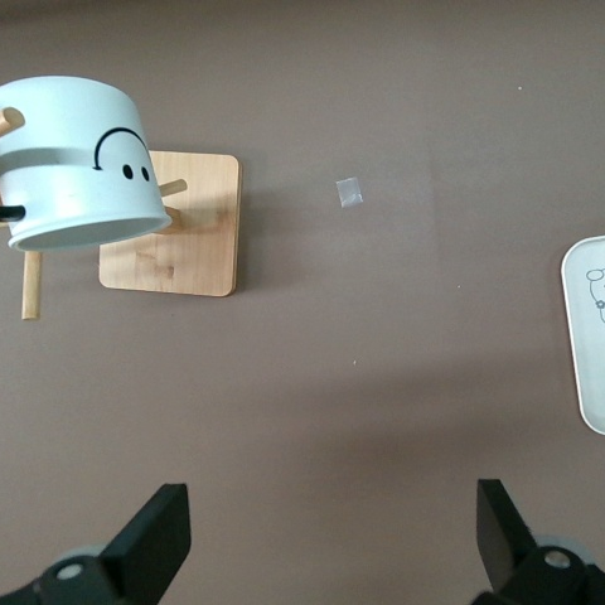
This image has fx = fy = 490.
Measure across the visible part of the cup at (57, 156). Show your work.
True size ≈ 10.9 cm
Edges: (48, 77), (69, 247)
Size in pixels = √((69 - 48)² + (247 - 77)²) = 171 px
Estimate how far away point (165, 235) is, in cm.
56.1
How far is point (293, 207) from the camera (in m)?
0.556
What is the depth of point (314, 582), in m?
0.579
